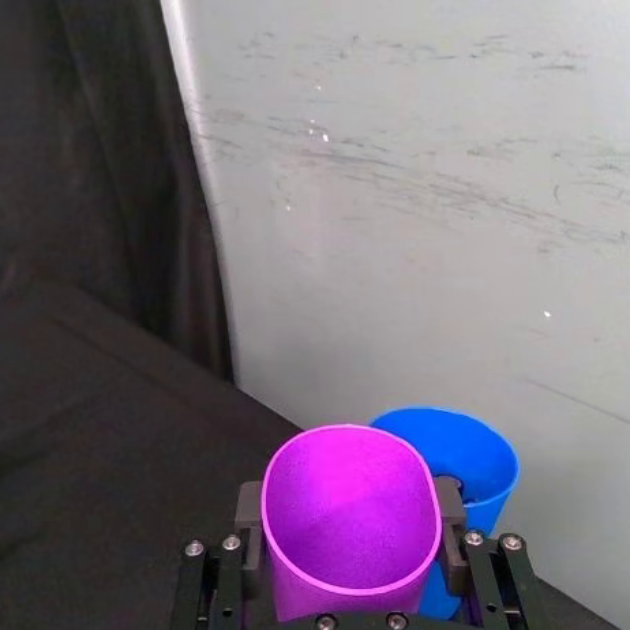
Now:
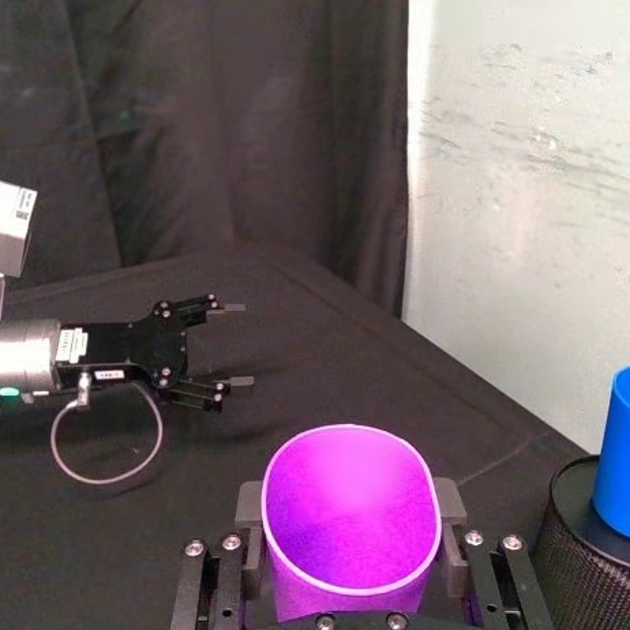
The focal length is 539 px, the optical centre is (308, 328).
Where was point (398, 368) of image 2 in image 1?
[183, 422]
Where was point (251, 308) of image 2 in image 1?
[9, 380]
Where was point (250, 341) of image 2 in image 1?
[2, 423]
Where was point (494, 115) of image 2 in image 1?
[265, 110]
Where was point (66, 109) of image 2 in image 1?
out of view
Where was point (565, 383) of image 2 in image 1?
[388, 380]
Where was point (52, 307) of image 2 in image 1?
out of view
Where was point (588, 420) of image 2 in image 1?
hidden
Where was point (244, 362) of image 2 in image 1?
out of view
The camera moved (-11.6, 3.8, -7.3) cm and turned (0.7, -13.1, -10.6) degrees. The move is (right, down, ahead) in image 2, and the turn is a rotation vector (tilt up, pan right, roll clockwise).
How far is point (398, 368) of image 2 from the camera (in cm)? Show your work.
In image 1: (183, 422)
Lens distortion: small
Without the rotation = (183, 422) rotated by (-0.7, 13.1, 10.6) degrees = (292, 413)
Disparity in x = 292 - 398 = -106 px
Pixels from centre = 292 - 308 = -16 px
Depth = (focal length * move right - pixels from centre * move ahead) / disparity = (539 * (-11.6) - (-16) * (-7.3)) / (-106) = (-6252.4 - 116.8) / (-106) = -6369.2 / (-106) = 60.1 cm
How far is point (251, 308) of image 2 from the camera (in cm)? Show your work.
In image 1: (9, 380)
Lens distortion: small
Without the rotation = (9, 380) rotated by (-0.7, 13.1, 10.6) degrees = (149, 341)
Disparity in x = 149 - 251 = -102 px
Pixels from centre = 149 - 308 = -159 px
Depth = (focal length * move right - pixels from centre * move ahead) / disparity = (539 * (-11.6) - (-159) * (-7.3)) / (-102) = (-6252.4 - 1160.7) / (-102) = -7413.1 / (-102) = 72.7 cm
